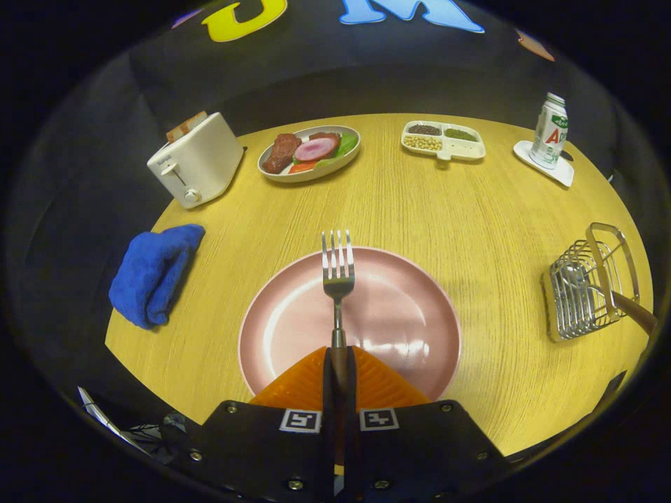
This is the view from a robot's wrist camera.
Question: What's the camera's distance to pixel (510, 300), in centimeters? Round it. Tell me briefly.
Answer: From where the picture was taken, pixel (510, 300) is about 18 centimeters away.

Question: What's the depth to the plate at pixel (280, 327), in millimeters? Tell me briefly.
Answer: From where the picture was taken, the plate at pixel (280, 327) is about 214 millimeters away.

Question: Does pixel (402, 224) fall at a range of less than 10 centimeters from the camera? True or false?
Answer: false

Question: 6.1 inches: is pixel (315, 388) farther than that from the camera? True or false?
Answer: false

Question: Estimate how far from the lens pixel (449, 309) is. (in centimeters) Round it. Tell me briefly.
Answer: Pixel (449, 309) is at a depth of 17 centimeters.

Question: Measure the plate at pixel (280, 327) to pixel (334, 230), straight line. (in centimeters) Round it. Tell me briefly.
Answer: The plate at pixel (280, 327) and pixel (334, 230) are 15 centimeters apart.

